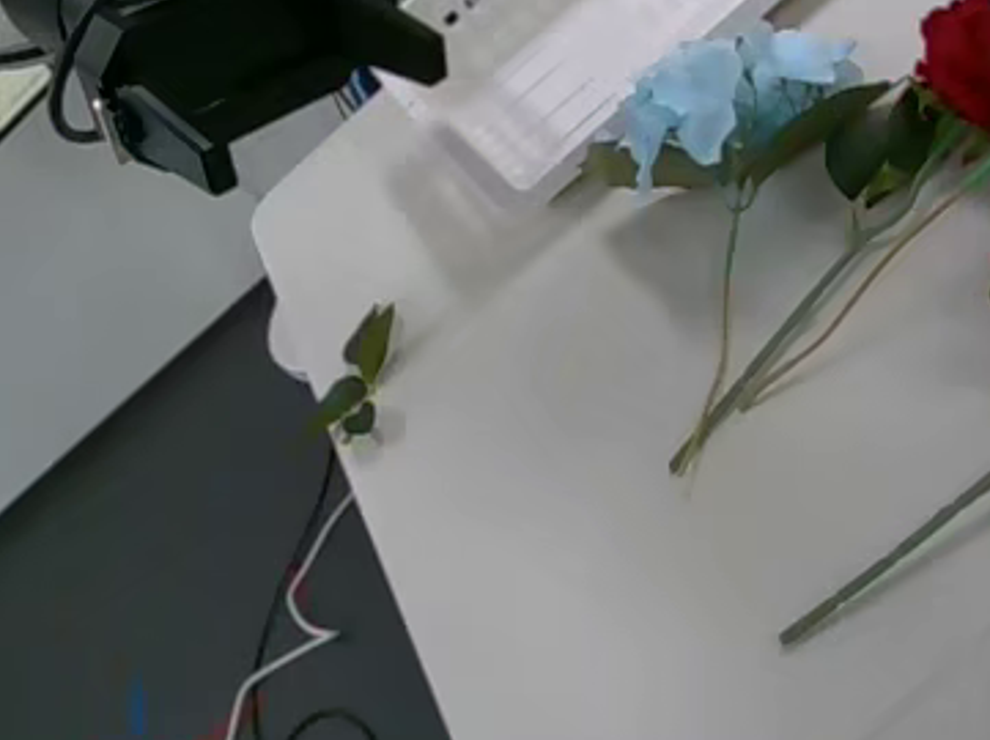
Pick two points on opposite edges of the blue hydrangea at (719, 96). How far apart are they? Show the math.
Physical span ~ 14.7 cm
Edges: (619, 138), (848, 44)
Span in the image = sqrt((848 - 619)**2 + (138 - 44)**2) = 248 px
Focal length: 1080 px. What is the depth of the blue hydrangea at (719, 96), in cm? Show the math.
Distance = focal length * physical span / span in the image = 1080 * 14.7 / 248 = 64.0 cm
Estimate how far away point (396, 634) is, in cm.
174.3
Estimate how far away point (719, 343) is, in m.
0.625
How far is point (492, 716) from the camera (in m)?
0.550
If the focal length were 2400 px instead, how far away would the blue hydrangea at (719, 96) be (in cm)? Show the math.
Distance = focal length * physical span / span in the image = 2400 * 14.7 / 248 = 142.3 cm
